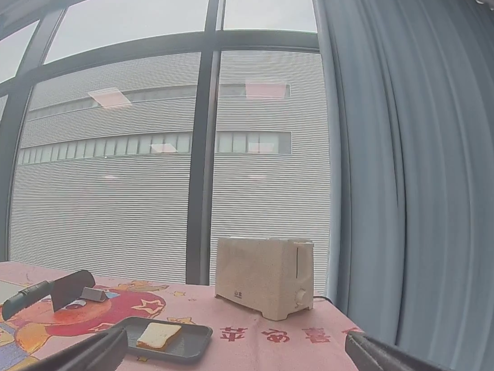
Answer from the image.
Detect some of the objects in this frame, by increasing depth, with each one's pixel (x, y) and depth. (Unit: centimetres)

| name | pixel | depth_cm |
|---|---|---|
| dark gray tray | [189, 345] | 31.8 |
| bread slice | [156, 336] | 31.9 |
| black knife | [63, 291] | 40.4 |
| beige toaster | [273, 278] | 45.2 |

